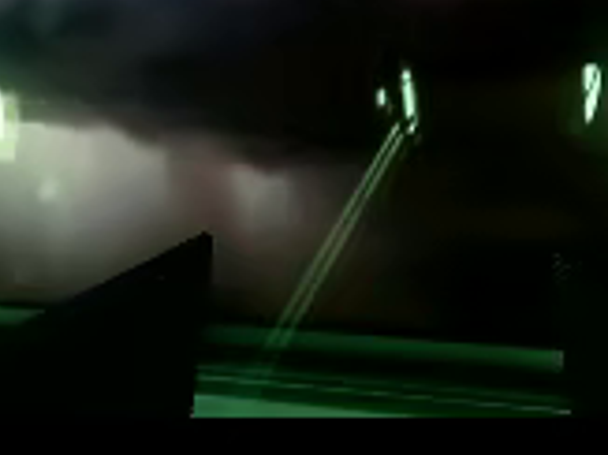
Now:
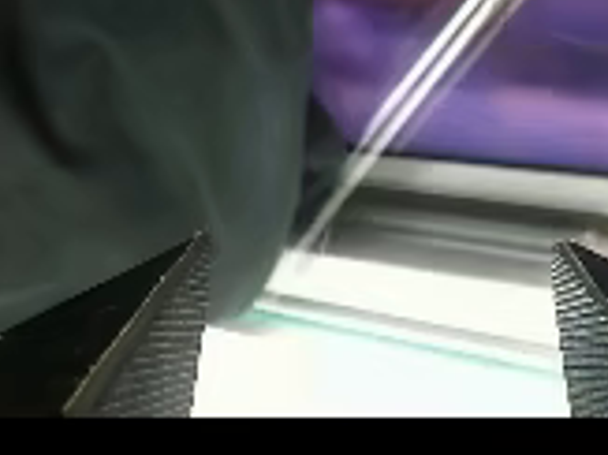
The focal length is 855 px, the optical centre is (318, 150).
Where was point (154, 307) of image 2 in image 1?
on the gripper
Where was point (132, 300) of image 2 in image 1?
on the gripper
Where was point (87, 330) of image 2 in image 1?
on the gripper
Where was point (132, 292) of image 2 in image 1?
on the gripper
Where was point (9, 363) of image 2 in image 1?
on the gripper
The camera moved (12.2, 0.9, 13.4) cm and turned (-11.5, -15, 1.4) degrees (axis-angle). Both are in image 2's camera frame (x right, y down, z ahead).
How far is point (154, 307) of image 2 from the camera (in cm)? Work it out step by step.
Same point in image 1: it moves with the camera, so can't triangulate
Estimated depth ≈ 14.5 cm
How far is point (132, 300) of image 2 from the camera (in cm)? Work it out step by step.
Same point in image 1: it moves with the camera, so can't triangulate
Estimated depth ≈ 14.1 cm
